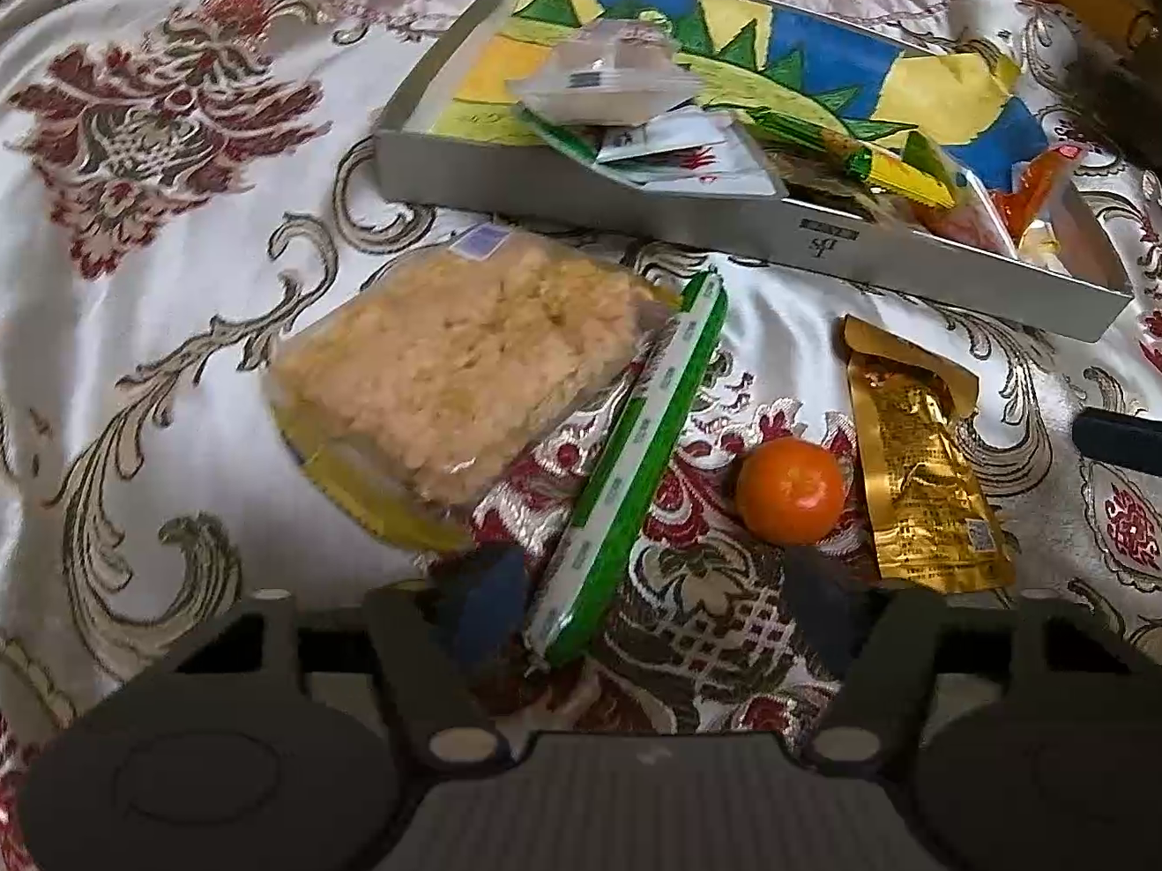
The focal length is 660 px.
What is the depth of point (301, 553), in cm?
14.0
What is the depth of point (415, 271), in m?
0.19
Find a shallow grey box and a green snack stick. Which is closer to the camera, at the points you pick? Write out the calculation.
Shallow grey box: at (418, 167), depth ~ 23.3 cm
Green snack stick: at (594, 549), depth ~ 16.1 cm
Compare the depths: 16.1 < 23.3
Closer to the camera: green snack stick
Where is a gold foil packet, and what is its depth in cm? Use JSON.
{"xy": [937, 533], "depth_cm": 20.2}
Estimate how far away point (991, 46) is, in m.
0.40
